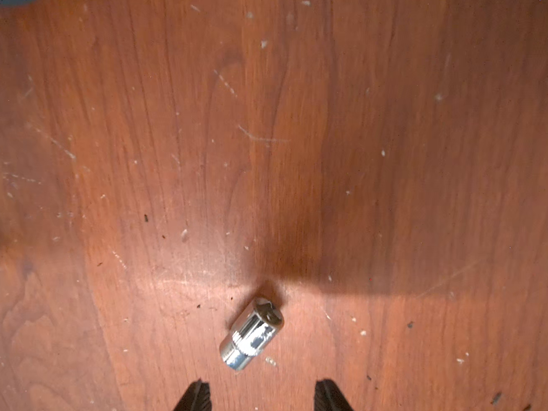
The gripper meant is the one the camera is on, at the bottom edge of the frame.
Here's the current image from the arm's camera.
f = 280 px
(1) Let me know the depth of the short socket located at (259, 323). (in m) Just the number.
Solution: 0.11
